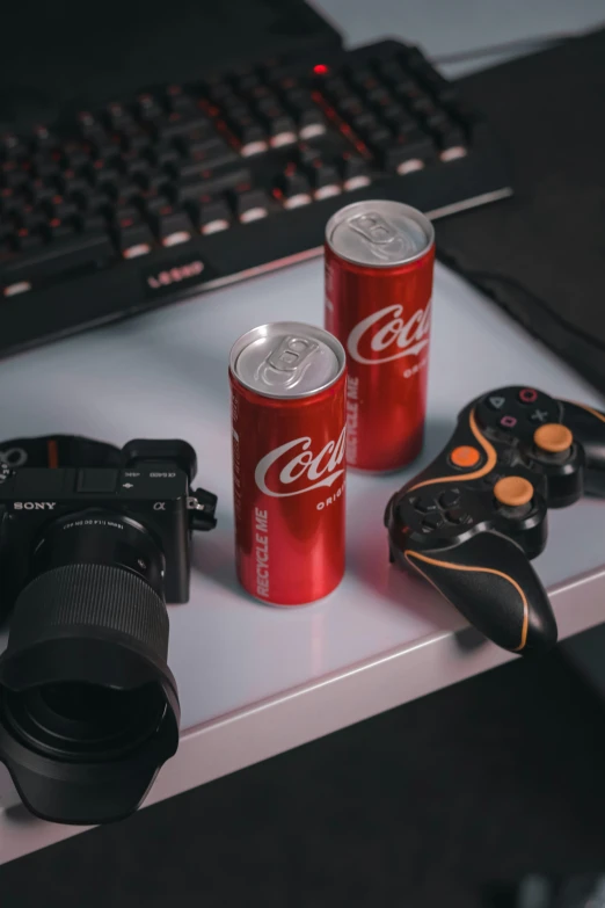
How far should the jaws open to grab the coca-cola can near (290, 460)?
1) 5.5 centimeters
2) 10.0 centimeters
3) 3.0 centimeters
1
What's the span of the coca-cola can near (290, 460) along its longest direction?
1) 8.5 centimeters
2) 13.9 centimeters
2
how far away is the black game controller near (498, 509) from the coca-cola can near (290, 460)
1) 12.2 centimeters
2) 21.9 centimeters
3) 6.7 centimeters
1
